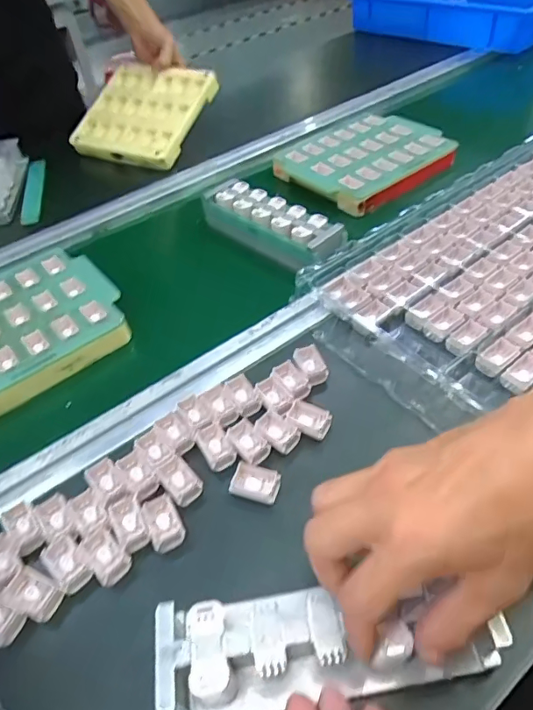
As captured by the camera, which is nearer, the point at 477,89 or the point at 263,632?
the point at 263,632

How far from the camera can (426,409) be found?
0.404 meters

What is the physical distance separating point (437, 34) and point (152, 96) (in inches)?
25.15

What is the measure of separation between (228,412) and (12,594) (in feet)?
0.654

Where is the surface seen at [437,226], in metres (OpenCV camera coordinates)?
(0.195, -0.147, 0.559)

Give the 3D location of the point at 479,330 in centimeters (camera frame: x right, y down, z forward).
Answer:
(19.7, -2.3, 45.3)

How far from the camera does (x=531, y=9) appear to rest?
905 millimetres

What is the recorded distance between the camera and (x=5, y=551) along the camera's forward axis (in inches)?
13.78

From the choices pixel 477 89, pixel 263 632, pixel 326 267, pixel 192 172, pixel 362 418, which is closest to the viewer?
pixel 263 632

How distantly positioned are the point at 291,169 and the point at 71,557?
0.547 meters

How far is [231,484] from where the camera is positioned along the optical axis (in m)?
0.371

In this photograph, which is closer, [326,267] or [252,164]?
[326,267]

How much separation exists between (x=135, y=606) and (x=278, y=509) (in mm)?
116

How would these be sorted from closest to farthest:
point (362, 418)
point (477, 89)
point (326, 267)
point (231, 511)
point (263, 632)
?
point (263, 632)
point (231, 511)
point (362, 418)
point (326, 267)
point (477, 89)

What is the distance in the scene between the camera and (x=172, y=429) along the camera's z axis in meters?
0.410

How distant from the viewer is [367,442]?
399mm

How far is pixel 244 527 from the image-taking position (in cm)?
36.0

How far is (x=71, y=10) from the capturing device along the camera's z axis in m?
2.034

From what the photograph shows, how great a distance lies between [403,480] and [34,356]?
1.234 ft

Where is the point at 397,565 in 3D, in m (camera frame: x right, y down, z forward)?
(0.059, 0.094, 0.219)

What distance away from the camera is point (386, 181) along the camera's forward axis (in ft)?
2.096

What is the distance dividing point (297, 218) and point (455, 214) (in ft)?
0.605

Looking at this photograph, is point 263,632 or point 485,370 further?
point 485,370
